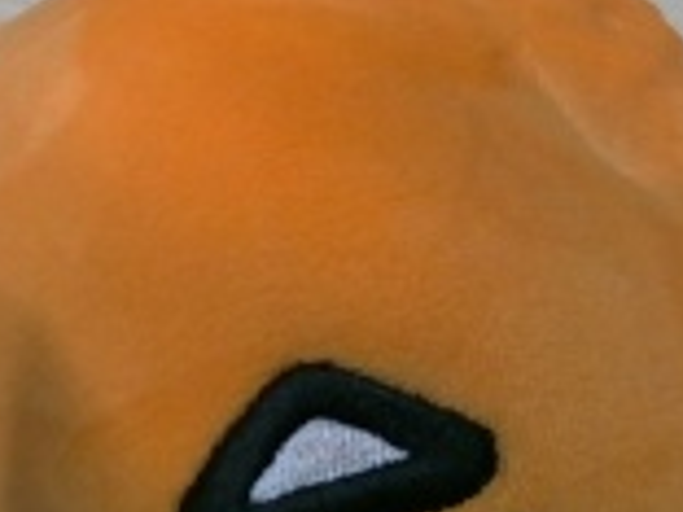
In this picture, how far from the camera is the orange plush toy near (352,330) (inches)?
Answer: About 3.3 in.
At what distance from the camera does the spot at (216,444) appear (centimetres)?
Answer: Approximately 8.5 cm.
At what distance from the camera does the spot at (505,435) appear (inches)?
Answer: The camera is 3.3 in from the spot at (505,435).
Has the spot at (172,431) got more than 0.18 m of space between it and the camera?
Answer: no
